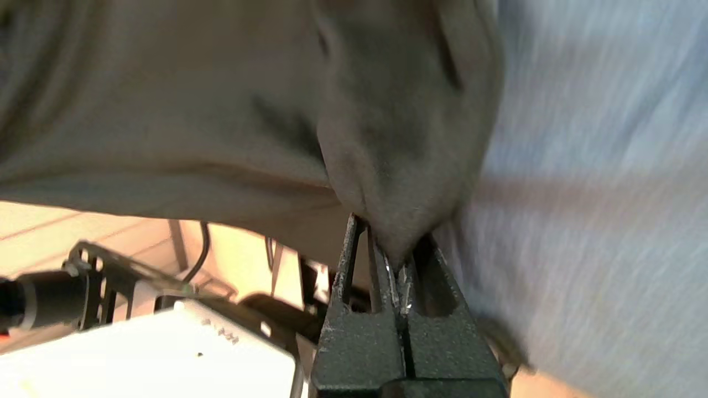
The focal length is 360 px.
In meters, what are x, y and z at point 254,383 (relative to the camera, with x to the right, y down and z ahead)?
(-0.102, 0.183, 0.351)

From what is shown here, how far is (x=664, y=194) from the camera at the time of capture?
11.2 centimetres

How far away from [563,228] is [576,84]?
2.16 inches

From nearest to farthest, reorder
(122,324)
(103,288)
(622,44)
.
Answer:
1. (622,44)
2. (122,324)
3. (103,288)

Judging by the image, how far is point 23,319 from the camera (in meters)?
0.410

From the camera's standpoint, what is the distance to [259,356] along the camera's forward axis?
37.2cm

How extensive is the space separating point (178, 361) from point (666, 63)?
1.300ft

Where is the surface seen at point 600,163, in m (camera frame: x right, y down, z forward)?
(0.082, -0.012, 0.118)

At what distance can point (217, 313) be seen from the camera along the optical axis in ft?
1.295

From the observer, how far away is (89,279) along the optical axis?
46.0cm

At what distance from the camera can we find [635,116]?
0.352ft

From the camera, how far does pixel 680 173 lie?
4.21 inches

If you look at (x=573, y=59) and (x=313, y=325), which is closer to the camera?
(x=573, y=59)

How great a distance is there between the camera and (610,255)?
132 millimetres

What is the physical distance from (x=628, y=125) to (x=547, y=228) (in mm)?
47

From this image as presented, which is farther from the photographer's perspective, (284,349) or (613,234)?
(284,349)
